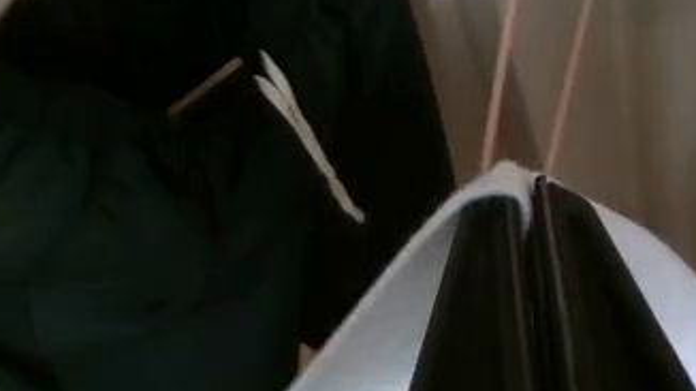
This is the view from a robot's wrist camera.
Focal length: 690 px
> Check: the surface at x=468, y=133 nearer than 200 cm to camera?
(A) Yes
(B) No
(A) Yes
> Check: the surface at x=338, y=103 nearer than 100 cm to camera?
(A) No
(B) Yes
(B) Yes
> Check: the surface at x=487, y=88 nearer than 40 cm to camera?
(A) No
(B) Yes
(A) No
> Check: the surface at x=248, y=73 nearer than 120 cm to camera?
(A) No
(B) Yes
(B) Yes
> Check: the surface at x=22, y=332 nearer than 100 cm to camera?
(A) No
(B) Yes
(B) Yes
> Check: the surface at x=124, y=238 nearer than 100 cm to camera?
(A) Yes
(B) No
(A) Yes
